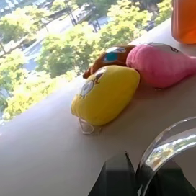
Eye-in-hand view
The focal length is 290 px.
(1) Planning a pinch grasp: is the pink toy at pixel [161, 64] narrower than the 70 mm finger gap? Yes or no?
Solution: Yes
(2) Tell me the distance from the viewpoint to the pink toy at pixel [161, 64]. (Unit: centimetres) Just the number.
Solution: 35.3
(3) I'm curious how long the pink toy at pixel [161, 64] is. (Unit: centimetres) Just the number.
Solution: 8.2
